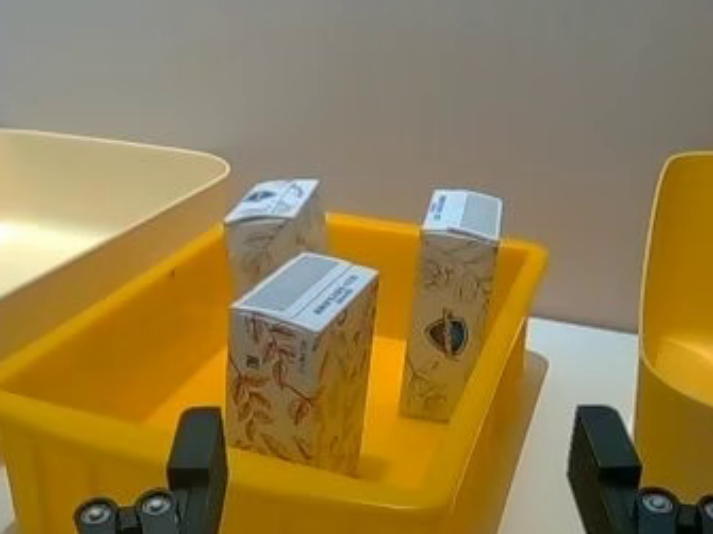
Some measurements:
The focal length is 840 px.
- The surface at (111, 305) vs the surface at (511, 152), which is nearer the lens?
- the surface at (111, 305)
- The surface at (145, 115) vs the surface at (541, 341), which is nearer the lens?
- the surface at (541, 341)
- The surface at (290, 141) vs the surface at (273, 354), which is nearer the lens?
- the surface at (273, 354)
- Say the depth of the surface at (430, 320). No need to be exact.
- 15in
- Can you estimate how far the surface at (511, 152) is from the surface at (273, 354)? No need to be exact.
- 10in
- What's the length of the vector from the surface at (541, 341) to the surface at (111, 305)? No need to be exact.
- 10in
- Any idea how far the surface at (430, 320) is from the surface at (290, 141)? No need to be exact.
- 8in
